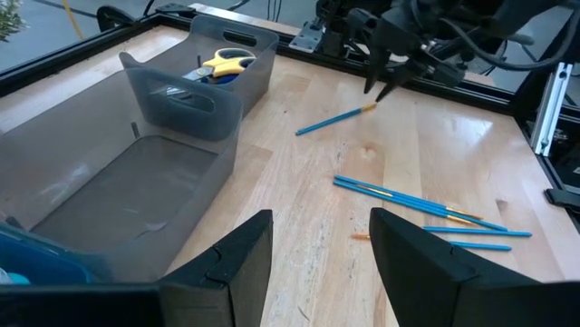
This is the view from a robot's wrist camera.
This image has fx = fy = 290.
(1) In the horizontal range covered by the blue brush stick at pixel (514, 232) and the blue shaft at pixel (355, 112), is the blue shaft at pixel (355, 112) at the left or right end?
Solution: left
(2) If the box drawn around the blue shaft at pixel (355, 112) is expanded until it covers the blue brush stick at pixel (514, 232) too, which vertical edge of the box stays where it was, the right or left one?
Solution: left
